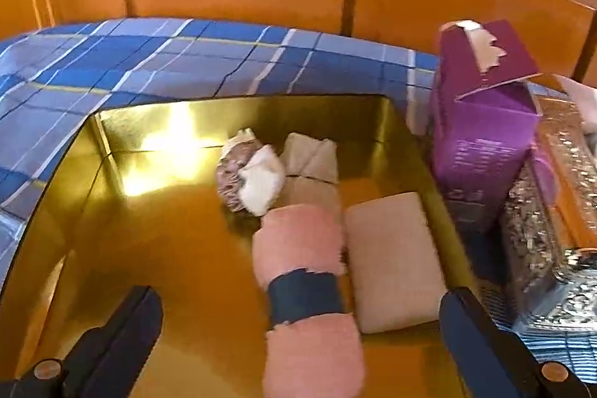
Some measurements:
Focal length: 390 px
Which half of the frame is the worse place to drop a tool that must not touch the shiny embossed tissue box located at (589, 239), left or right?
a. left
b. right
b.
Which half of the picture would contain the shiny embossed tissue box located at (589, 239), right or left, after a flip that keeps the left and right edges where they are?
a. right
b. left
a.
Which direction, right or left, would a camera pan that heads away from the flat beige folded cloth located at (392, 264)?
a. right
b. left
b.
